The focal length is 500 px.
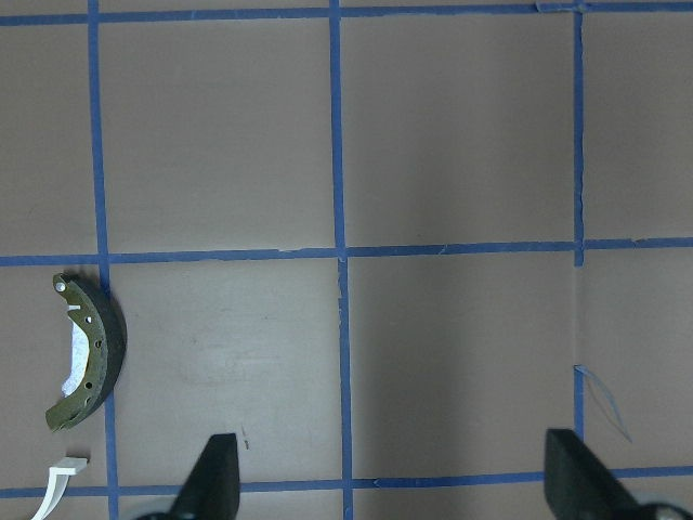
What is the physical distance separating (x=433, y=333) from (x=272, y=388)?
174 mm

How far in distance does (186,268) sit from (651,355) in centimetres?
48.5

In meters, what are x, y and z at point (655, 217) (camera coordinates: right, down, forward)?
(0.313, -0.046, 0.512)

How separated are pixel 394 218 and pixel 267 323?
167mm

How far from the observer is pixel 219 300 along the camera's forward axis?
509 mm

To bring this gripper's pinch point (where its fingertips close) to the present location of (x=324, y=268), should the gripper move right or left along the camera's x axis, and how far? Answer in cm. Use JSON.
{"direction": "left", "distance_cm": 3.8}

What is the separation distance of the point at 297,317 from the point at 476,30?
34.0 centimetres

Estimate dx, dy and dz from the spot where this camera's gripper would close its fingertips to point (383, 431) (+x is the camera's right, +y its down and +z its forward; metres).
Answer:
(0.023, 0.117, 0.357)

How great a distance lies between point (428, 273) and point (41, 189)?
0.397 m

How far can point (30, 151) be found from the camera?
49.8cm

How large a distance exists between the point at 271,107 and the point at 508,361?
1.155ft

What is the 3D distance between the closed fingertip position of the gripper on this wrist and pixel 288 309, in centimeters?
35.8

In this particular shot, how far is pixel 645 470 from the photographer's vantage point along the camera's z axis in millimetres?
524

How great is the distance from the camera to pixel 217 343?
0.510 metres

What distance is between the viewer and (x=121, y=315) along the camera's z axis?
1.664 feet

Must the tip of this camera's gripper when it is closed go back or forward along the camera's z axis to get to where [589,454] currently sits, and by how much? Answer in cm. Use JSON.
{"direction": "back", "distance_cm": 3.3}

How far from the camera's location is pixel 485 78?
1.651 ft

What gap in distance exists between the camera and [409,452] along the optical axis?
518mm

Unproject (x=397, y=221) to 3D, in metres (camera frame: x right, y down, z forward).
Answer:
(0.049, -0.041, 0.508)

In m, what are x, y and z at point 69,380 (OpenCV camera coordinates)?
(-0.280, 0.119, 0.502)

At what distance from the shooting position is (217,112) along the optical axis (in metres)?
0.500

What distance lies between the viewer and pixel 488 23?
19.71 inches
